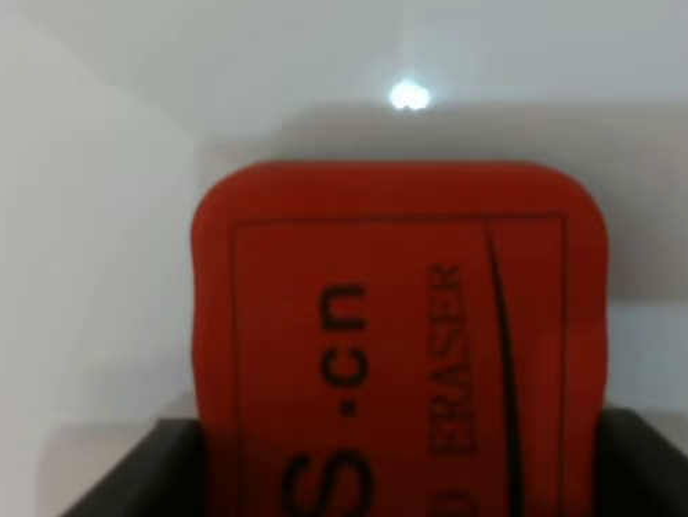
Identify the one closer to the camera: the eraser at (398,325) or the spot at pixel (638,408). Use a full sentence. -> Depth-wise, of the eraser at (398,325) and the spot at pixel (638,408), the nearer is the eraser at (398,325).
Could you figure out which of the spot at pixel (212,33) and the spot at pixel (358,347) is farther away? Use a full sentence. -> Between the spot at pixel (212,33) and the spot at pixel (358,347), the greater distance from the camera belongs to the spot at pixel (212,33).
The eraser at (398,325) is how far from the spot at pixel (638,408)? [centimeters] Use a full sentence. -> As the crow flies, the spot at pixel (638,408) to the eraser at (398,325) is 5.3cm.
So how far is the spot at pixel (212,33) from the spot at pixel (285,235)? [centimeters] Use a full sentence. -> Between the spot at pixel (212,33) and the spot at pixel (285,235), the distance is 4.2cm.
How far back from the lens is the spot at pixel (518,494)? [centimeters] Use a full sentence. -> The photo places the spot at pixel (518,494) at a depth of 11.2cm.
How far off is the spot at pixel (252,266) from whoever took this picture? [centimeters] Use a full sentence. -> The depth of the spot at pixel (252,266) is 11.0cm.
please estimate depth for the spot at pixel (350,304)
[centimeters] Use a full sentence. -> From the viewpoint of this photo, the spot at pixel (350,304) is 11.0cm away.
